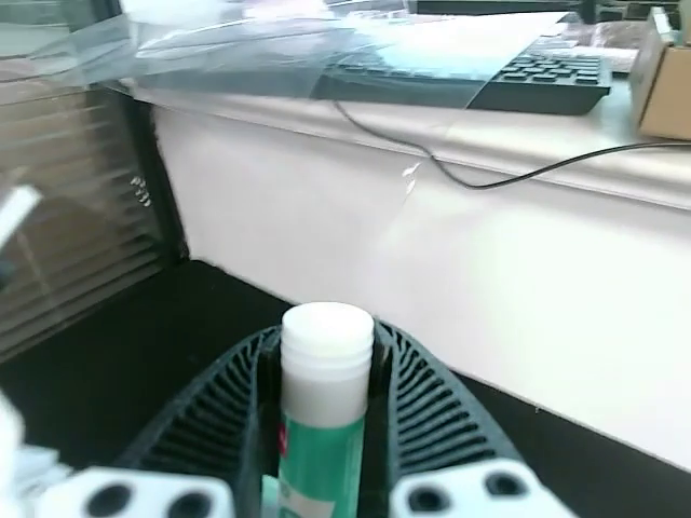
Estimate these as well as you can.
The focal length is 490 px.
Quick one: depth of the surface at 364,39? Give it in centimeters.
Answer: Somewhere near 47.7 centimeters.
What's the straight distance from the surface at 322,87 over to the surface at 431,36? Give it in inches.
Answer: Around 5.2 inches.
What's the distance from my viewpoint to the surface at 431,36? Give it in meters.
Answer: I'd estimate 0.479 meters.
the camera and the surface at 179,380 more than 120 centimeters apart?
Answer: No
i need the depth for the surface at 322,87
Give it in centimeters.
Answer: The depth is 43.0 centimeters.
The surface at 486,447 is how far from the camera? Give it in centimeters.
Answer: Its depth is about 8.6 centimeters.
